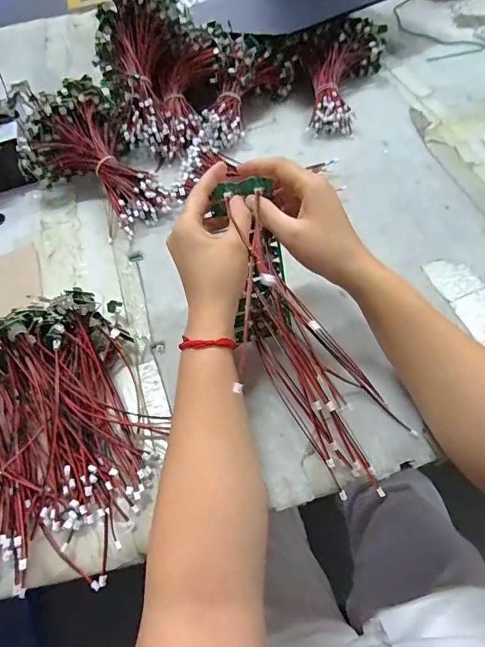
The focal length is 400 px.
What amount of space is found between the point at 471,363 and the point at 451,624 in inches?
14.44

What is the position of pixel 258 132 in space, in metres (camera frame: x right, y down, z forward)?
(0.026, -0.307, 0.650)

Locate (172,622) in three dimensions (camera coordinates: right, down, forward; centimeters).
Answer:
(-4.7, 20.0, 27.1)

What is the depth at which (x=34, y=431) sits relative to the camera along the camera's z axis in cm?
38.0

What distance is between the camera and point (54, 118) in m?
0.532

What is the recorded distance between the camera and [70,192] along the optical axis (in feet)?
1.952

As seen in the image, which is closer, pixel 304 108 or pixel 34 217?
pixel 34 217

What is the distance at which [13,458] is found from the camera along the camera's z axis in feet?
1.215

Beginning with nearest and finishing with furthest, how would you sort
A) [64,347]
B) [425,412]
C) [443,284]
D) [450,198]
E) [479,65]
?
[425,412] < [64,347] < [443,284] < [450,198] < [479,65]

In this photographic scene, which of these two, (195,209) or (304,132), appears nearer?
(195,209)

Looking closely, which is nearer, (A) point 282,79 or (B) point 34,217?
(B) point 34,217

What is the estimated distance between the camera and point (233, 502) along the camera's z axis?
313 mm

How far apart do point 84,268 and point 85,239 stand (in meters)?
0.048

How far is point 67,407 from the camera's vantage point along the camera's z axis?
1.235 ft

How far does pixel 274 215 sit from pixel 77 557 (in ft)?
1.117

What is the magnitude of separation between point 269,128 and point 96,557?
24.52 inches

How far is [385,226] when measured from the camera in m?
0.536

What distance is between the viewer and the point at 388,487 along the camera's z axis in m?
0.692

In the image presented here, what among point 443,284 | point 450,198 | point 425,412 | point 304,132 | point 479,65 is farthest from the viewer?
point 479,65

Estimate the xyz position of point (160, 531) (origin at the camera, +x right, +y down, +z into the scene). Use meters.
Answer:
(-0.062, 0.155, 0.303)

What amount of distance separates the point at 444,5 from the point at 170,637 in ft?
3.675

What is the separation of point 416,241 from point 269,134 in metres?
0.299

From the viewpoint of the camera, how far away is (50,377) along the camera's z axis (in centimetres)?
38.2
